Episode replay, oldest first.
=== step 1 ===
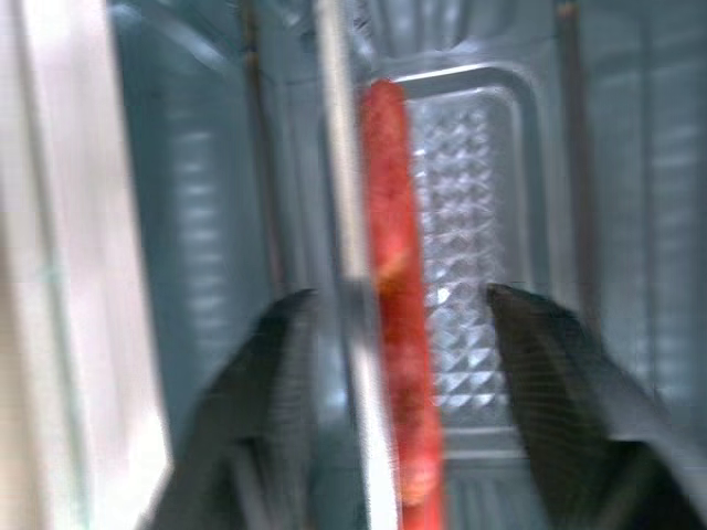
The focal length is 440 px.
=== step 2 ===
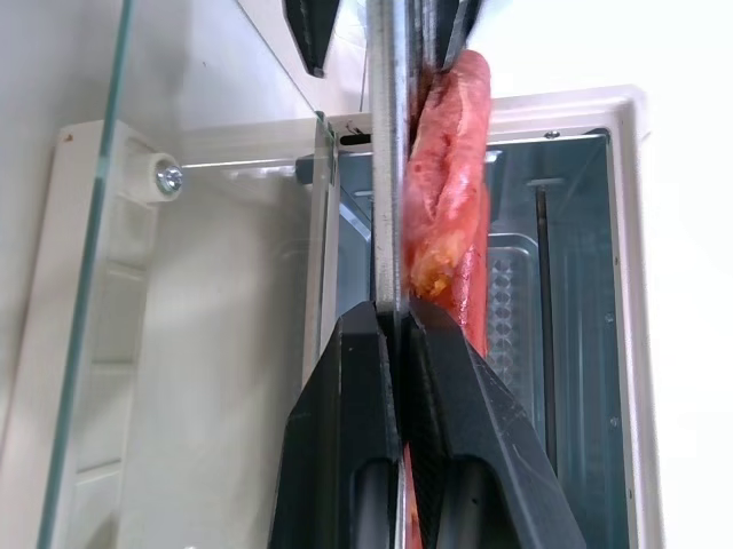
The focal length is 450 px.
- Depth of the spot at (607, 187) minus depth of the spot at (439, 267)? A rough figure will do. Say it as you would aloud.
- fifteen centimetres
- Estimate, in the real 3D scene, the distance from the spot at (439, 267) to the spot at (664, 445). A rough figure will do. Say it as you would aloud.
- eighteen centimetres
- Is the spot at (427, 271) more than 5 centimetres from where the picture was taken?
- yes
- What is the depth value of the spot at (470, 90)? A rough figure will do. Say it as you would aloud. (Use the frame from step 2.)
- eleven centimetres
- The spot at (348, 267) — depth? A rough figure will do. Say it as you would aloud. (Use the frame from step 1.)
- nine centimetres
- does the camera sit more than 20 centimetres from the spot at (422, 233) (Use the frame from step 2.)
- no
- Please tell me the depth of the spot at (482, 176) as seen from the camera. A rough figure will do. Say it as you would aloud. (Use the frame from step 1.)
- thirty-two centimetres
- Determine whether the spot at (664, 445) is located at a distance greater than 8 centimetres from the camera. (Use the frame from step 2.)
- yes
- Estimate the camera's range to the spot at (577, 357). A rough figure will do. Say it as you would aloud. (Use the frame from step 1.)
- seven centimetres
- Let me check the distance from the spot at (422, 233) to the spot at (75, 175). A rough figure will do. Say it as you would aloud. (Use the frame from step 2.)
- thirteen centimetres
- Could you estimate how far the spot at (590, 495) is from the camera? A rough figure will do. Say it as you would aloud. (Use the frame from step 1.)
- six centimetres
